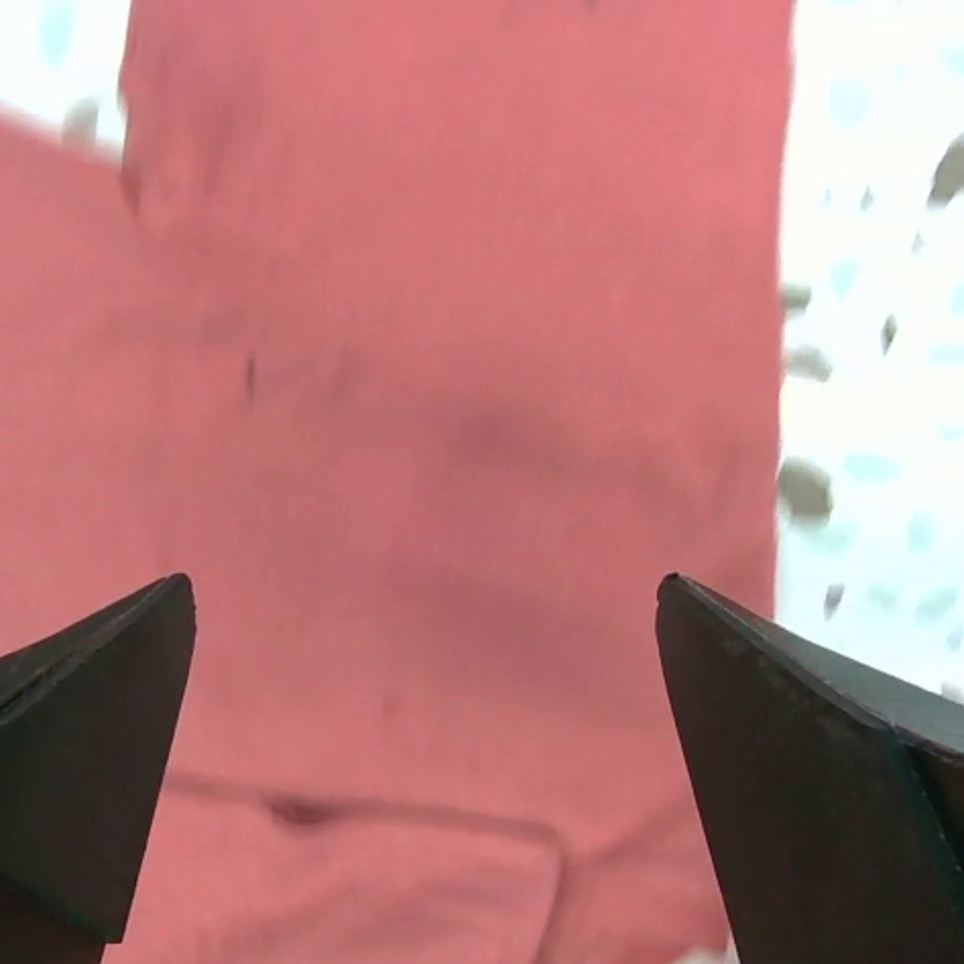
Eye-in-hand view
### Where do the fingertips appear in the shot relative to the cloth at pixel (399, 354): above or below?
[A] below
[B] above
A

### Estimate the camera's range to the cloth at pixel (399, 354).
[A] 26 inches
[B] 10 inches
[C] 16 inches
B

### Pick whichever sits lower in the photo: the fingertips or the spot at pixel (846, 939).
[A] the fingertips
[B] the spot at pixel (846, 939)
B

